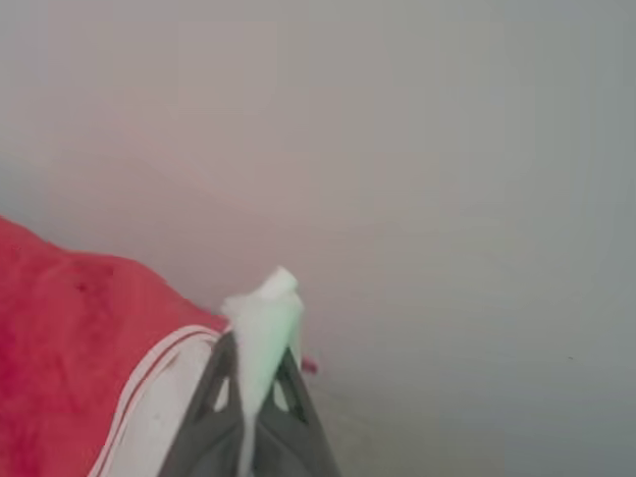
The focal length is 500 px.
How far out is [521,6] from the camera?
25.9cm

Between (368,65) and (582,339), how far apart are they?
9.69 inches

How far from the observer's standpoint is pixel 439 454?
0.884ft

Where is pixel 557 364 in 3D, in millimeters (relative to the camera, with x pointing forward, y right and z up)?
(402, 176, -95)

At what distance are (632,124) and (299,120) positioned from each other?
0.18 m

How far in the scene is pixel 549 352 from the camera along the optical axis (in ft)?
1.30

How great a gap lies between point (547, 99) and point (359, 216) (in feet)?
0.44

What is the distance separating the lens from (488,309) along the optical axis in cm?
38.8

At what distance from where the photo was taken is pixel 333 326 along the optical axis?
43.0 cm

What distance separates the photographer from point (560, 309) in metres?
0.37

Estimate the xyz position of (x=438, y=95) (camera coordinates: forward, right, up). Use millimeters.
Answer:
(297, 66, 79)

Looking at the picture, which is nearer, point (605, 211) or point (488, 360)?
point (605, 211)

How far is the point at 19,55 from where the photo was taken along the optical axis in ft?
1.15

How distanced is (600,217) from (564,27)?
0.381 ft

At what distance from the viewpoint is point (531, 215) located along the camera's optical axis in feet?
1.08

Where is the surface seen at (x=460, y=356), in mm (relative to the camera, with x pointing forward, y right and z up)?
(413, 110, -93)

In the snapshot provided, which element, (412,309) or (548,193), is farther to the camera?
(412,309)

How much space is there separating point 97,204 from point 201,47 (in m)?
0.20

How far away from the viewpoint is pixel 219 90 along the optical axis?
329 millimetres

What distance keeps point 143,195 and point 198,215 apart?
0.05m
